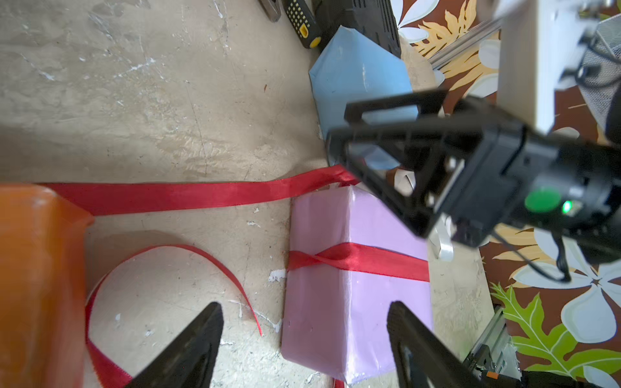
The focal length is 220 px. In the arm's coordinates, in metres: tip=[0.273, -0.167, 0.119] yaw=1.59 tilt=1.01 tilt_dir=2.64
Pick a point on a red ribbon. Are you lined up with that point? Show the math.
Red ribbon: at (361, 261)
Spot straight below the gripper: (225, 297)
Offset right in the image ≈ 0.073 m
Offset up in the image ≈ 0.026 m
Image right, in the arm's axes = (cos(yaw), sin(yaw)) = (cos(1.59), sin(1.59)) = (-0.019, 1.000)
Image up, in the arm's axes = (-sin(yaw), cos(yaw)) = (-1.000, -0.019)
Move = offset right × image right + offset up × image up = 0.073 × (-0.019, 1.000) + 0.026 × (-1.000, -0.019) = (-0.027, 0.073) m
Goal = tip + move = (0.273, -0.167) + (-0.027, 0.073) = (0.246, -0.094) m
Distance to move = √((-0.027)² + 0.073²) = 0.078 m
Lined up (within 0.02 m)? 0.078 ≥ 0.02, so no
